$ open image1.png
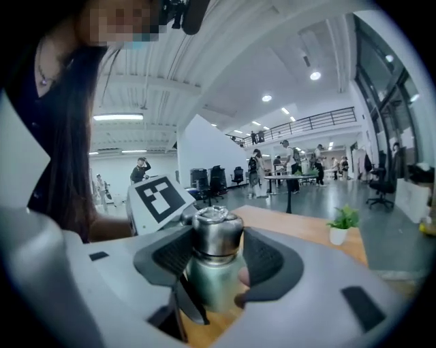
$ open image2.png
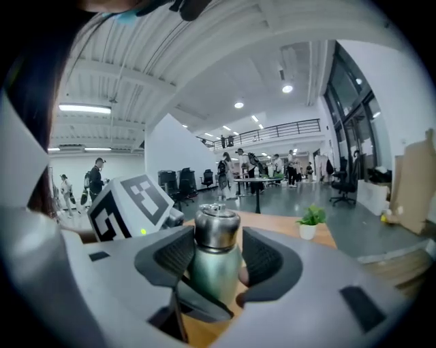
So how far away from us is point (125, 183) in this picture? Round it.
4 in
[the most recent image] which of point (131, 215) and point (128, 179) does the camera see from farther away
Point (128, 179)
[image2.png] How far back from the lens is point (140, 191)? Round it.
4 in
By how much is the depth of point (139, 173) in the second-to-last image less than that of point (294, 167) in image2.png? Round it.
87 in
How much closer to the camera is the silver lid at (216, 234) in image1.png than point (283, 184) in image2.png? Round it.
175 in
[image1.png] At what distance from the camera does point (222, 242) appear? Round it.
3 in
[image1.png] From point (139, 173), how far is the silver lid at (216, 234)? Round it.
98 in
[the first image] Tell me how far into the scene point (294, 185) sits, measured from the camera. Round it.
117 in
